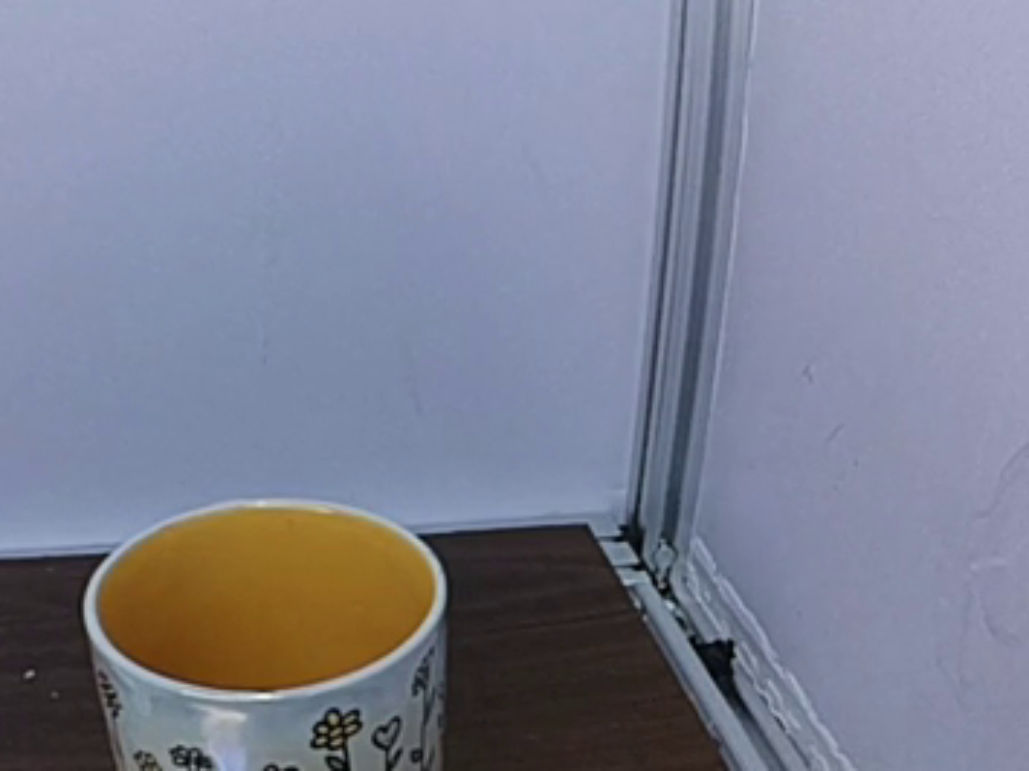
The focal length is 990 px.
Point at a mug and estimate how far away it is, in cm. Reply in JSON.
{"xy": [265, 636], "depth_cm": 27.4}
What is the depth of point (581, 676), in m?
0.40
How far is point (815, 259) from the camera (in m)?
0.38
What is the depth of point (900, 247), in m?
0.33
